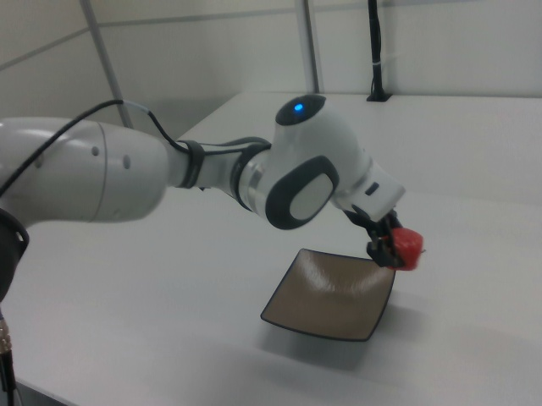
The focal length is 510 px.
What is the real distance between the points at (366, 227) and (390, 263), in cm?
7.5
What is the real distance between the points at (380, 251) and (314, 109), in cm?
25.9
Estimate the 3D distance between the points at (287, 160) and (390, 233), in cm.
25.2
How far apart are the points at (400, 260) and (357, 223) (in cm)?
11.5
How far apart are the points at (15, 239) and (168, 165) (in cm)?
17.9
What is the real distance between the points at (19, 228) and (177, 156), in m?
0.239
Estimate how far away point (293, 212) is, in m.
0.663
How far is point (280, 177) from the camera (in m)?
0.655
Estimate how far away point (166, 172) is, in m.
0.570
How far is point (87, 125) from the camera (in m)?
0.528
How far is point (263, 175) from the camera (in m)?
0.671
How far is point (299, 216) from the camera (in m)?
0.670
